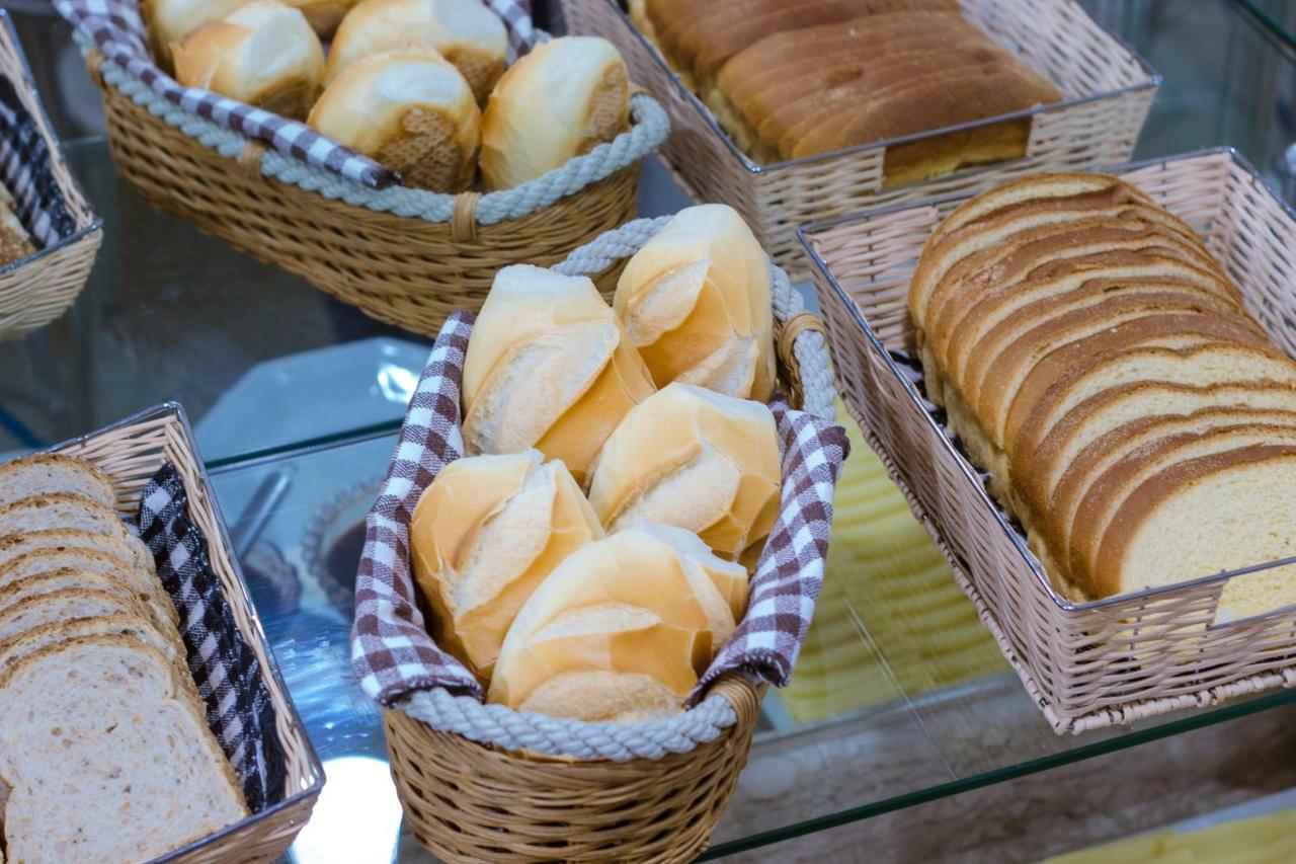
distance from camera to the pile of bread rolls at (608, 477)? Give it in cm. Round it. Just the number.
103
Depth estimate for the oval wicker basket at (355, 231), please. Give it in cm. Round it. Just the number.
123
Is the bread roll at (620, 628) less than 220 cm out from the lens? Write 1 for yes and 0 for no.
1
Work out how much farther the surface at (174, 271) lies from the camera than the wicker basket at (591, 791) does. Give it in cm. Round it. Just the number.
43
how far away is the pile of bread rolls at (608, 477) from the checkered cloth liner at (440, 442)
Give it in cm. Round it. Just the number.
9
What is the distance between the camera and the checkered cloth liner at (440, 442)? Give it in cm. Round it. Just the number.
105
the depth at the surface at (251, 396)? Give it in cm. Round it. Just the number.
126
